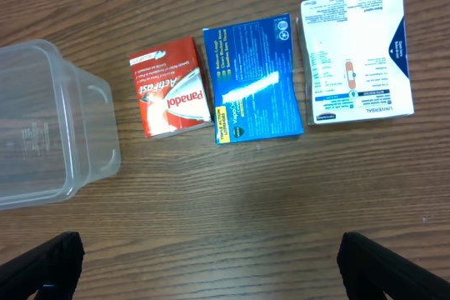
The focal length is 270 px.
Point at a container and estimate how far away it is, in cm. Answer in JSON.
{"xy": [30, 137], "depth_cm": 33.6}
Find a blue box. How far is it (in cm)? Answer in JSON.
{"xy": [248, 47], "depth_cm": 25.1}
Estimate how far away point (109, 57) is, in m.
0.313
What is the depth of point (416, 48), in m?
0.251
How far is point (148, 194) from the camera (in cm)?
30.8
